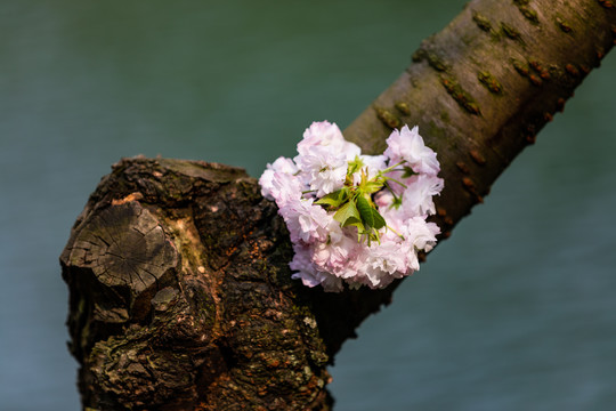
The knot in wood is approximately 7.0 centimeters in width.
